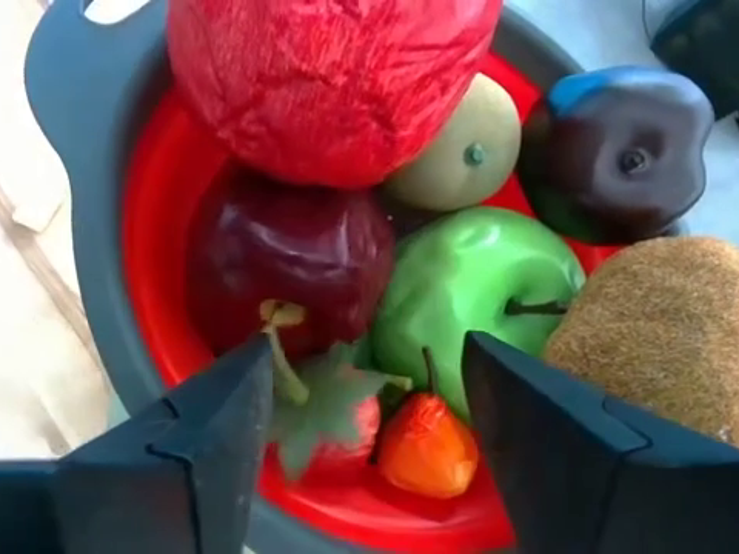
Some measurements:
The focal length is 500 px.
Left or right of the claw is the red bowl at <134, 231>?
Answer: Left, as far as I can tell.
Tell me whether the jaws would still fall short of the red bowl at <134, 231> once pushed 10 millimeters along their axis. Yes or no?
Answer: yes
